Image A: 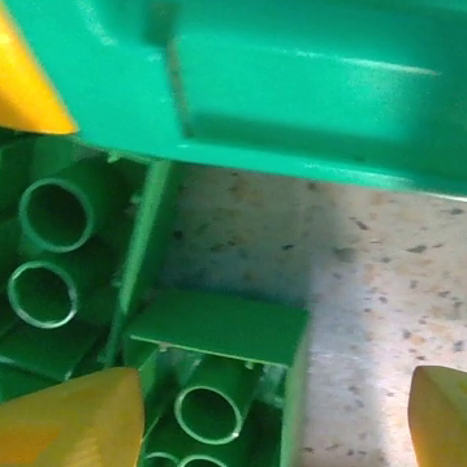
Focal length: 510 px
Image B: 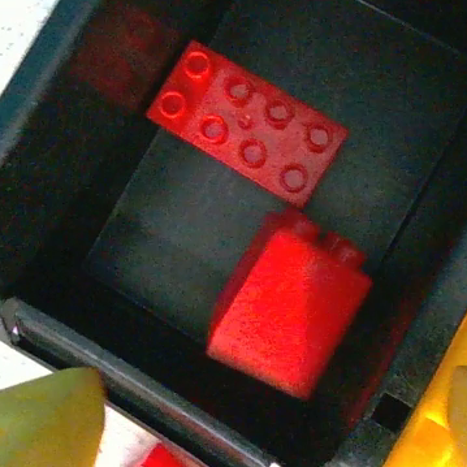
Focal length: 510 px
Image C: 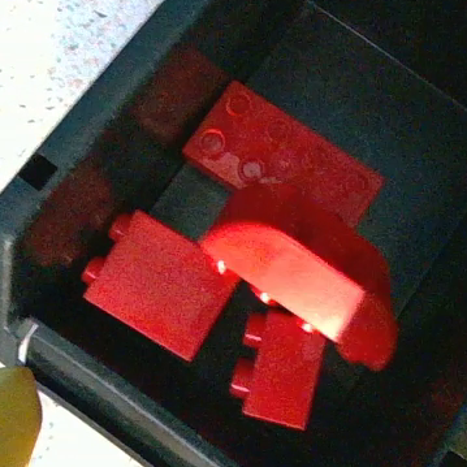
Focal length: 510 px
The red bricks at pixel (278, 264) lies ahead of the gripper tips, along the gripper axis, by six centimetres.
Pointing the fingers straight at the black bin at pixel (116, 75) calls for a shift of four centimetres left and four centimetres up.
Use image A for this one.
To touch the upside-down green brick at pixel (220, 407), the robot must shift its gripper one centimetre left, one centimetre down and zero centimetres forward.
